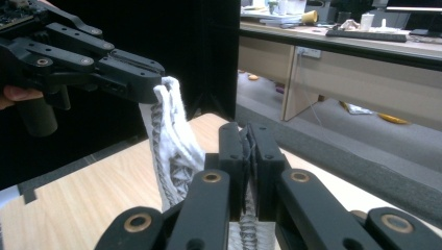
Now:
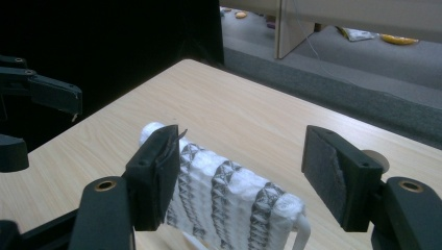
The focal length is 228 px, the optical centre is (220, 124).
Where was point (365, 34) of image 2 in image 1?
[364, 110]
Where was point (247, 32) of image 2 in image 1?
[257, 93]
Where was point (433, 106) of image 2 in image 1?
[427, 184]
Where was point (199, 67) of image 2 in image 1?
[220, 121]
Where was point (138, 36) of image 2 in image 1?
hidden
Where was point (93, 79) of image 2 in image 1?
[118, 116]
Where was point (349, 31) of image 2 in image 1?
[350, 105]
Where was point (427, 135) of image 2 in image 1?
[423, 212]
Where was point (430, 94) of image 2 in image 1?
[423, 172]
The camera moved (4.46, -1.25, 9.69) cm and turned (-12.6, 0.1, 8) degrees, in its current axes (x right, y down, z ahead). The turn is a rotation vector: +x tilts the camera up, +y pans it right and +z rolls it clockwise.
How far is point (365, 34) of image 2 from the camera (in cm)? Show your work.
In image 1: (364, 110)
Lens distortion: small
Corrected for the turn = (364, 110) rotated by (12.6, -0.1, -8) degrees = (363, 37)
Shift in y = 37 − 34 = 3 px, too small to triangulate
Depth ≈ 178.2 cm
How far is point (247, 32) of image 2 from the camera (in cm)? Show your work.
In image 1: (257, 93)
Lens distortion: small
Corrected for the turn = (257, 93) rotated by (12.6, -0.1, -8) degrees = (250, 34)
Shift in x = 250 − 247 = 3 px, too small to triangulate
Depth ≈ 211.1 cm
